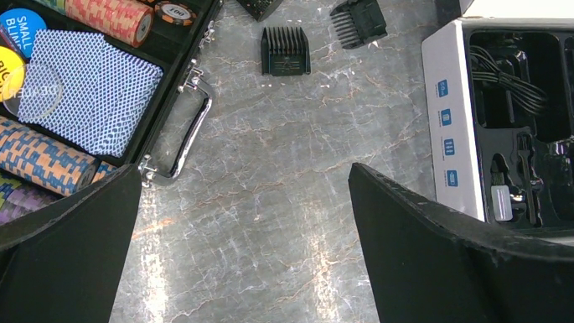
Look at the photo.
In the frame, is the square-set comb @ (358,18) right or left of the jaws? right
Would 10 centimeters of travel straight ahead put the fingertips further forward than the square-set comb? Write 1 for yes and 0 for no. 0
